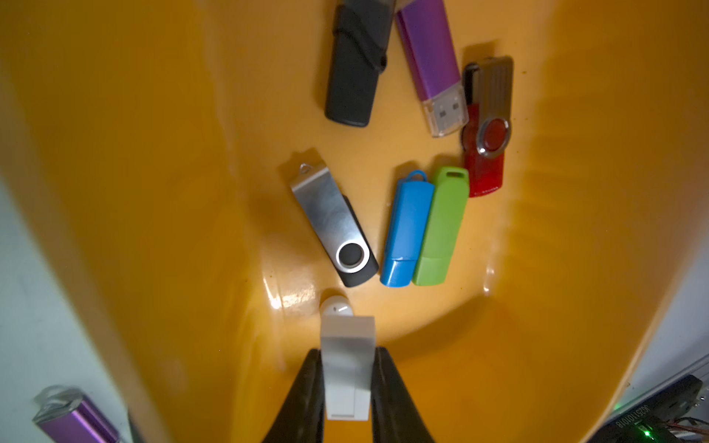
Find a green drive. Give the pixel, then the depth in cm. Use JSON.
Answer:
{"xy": [441, 226], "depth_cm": 12.2}

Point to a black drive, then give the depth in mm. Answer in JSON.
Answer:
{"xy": [353, 77], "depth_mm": 89}

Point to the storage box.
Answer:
(154,192)

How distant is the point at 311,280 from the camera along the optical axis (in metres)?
0.125

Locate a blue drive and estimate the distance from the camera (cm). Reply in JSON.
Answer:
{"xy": [407, 230], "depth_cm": 12.0}

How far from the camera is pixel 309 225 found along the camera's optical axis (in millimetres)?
114

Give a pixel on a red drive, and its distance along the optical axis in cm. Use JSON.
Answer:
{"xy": [485, 154], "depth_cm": 11.2}

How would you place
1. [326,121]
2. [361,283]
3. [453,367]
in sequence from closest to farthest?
[326,121] < [361,283] < [453,367]

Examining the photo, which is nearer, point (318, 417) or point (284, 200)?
point (318, 417)

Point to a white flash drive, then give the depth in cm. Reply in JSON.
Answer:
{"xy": [347, 375], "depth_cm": 9.1}

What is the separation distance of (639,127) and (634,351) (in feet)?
0.272

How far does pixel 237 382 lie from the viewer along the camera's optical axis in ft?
0.309

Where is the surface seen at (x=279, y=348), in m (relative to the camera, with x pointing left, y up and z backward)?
(0.039, -0.065, -0.133)

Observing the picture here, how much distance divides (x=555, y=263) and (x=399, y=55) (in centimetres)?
12.0

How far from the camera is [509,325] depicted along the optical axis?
0.153 metres

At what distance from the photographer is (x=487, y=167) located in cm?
11.6

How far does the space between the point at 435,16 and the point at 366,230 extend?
8.4 centimetres

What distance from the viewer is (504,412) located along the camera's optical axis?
137mm

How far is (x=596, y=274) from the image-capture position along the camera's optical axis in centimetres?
11.0

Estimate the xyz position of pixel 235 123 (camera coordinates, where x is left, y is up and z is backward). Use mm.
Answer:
(43, 33, -92)

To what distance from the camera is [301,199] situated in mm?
102

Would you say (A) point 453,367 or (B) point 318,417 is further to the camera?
(A) point 453,367

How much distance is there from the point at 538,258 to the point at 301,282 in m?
0.125
